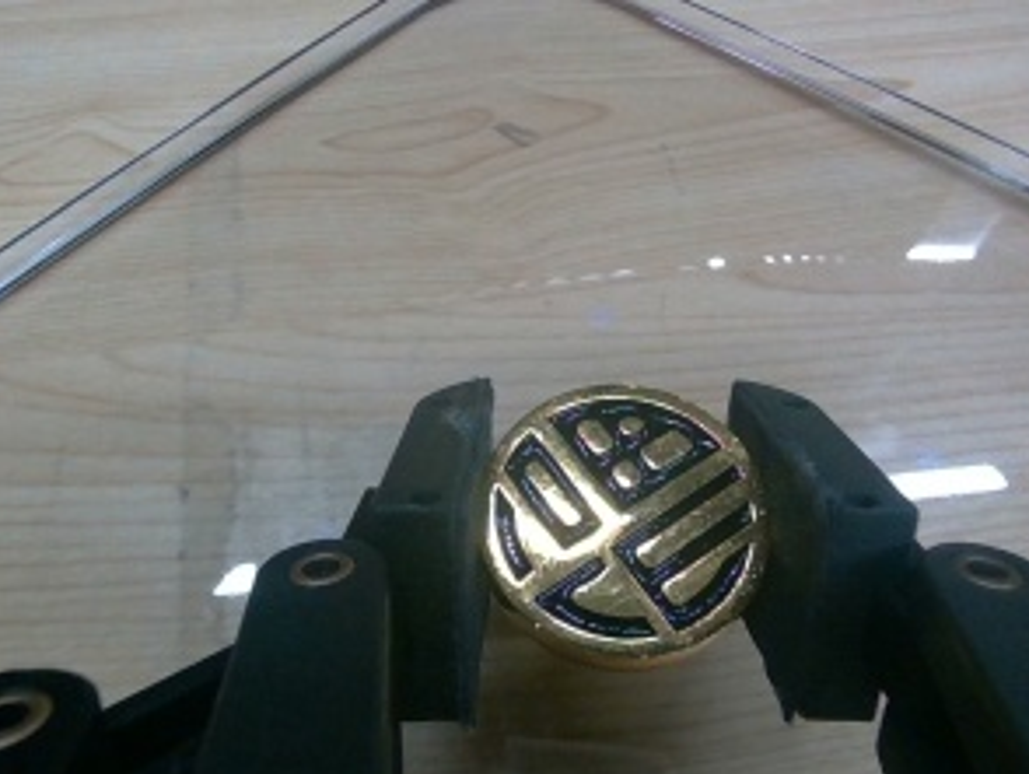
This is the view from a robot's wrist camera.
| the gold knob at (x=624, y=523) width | 2.7 centimeters |
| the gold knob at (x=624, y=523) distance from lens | 7.5 centimeters |
